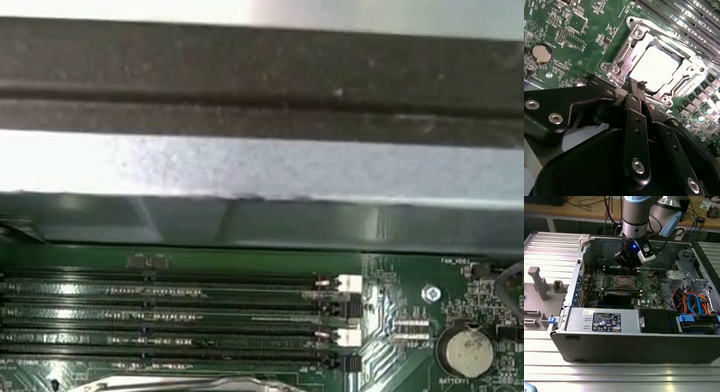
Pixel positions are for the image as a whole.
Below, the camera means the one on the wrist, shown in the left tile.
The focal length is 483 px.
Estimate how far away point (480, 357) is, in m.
0.195
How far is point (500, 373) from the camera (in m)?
0.202
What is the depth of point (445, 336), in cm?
19.8
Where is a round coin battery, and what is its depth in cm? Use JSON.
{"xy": [463, 352], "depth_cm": 19.5}
